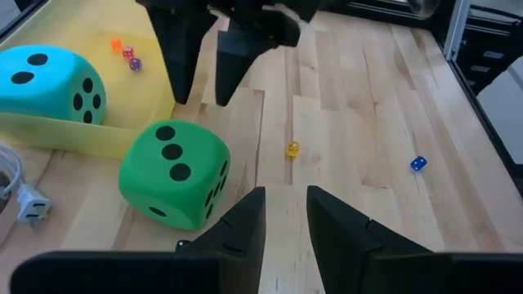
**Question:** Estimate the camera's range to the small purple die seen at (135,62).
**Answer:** 14.7 inches

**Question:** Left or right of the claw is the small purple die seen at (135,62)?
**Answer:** Left

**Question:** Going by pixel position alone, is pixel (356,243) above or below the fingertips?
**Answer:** Below

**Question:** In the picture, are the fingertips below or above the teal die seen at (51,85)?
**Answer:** Below

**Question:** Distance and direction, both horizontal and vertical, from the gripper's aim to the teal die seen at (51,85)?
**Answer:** 8.2 inches left and 1.1 inches up

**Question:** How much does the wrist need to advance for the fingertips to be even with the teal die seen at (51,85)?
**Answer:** 5.9 inches

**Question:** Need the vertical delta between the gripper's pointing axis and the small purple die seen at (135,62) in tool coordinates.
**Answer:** 1.7 inches up

